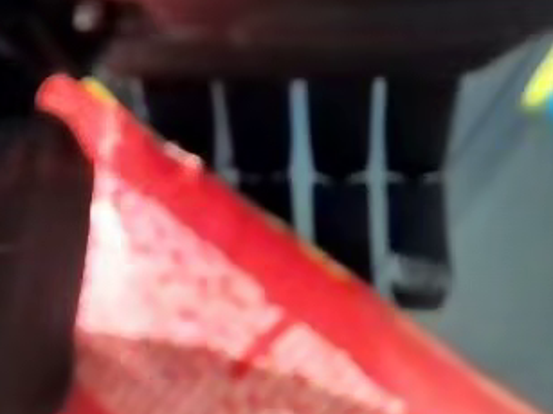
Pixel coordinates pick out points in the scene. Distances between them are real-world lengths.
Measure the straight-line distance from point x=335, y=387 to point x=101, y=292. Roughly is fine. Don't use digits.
four centimetres

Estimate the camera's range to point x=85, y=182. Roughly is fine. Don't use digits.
seven centimetres

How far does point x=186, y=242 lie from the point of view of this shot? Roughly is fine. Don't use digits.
nine centimetres

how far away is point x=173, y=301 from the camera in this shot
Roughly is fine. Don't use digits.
nine centimetres

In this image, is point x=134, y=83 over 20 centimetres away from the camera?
no

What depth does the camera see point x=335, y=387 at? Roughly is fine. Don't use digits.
eight centimetres

